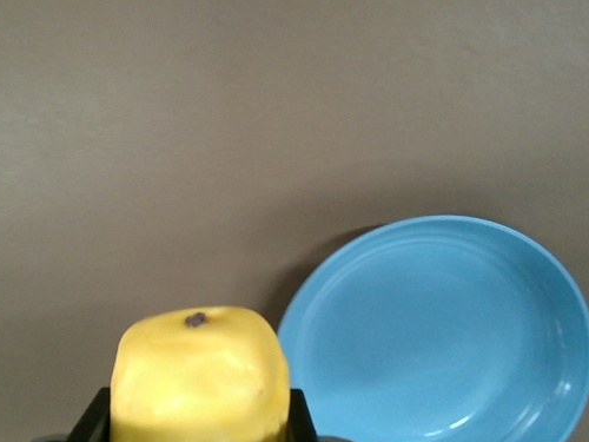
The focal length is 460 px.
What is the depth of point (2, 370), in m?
0.307
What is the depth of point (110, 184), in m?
0.284
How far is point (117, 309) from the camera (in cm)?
29.8
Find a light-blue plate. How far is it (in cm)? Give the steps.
Location: (438, 338)
Opposite edges: (316, 269), (573, 428)
Span in pixels = √((573 - 316)² + (428 - 269)²) = 302 px
Physical span ≈ 19.1 cm
Distance from the camera = focal length × physical span / span in pixels = 460 × 19.1 / 302 = 29.1 cm
